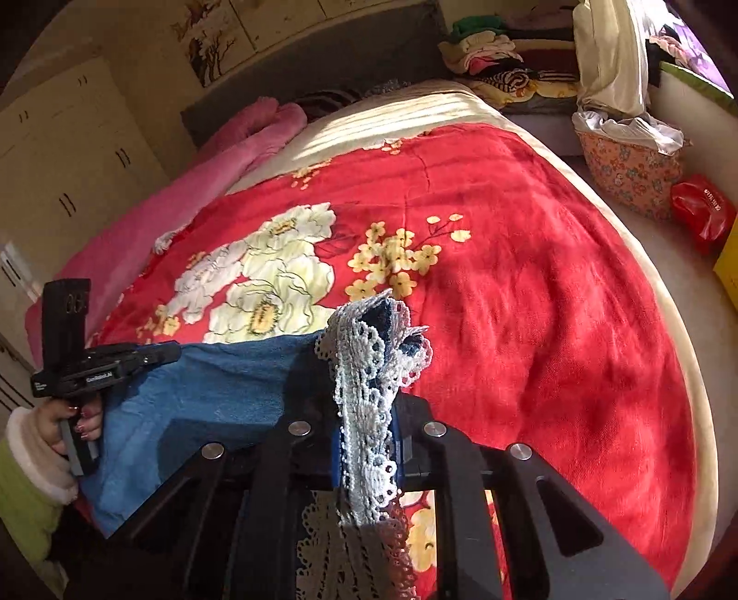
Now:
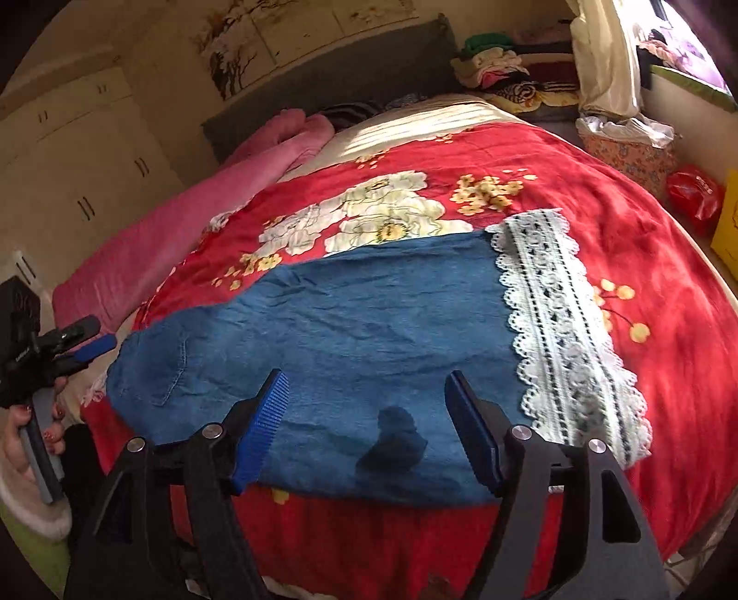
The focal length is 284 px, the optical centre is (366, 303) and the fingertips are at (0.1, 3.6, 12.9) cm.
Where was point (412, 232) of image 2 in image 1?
[280, 324]
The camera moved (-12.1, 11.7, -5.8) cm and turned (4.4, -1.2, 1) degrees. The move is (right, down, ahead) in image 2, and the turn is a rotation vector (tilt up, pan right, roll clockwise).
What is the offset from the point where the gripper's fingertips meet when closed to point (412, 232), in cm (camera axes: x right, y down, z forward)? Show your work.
Match in image 1: (280, 324)
Lens distortion: small
Corrected for the turn = (280, 324) rotated by (-4.4, 1.2, -1) degrees = (286, 347)
Disparity in x = 286 - 412 = -126 px
Pixels from centre = 286 - 366 = -80 px
Depth = (focal length · move right - pixels from centre · move ahead) / disparity = (284 · (-12.1) - (-80) · (-5.8)) / (-126) = (-3436.4 - 464) / (-126) = -3900.4 / (-126) = 31.0 cm
Right of the camera ≈ 5.2 cm
Down from the camera ≈ -8.0 cm
From the fingertips = (right, down, depth) - fingertips = (5.2, -8.0, 31.0) - (0.1, 3.6, 12.9) = (5.1, -11.6, 18.1) cm
Would the fingertips close on that exact spot? no
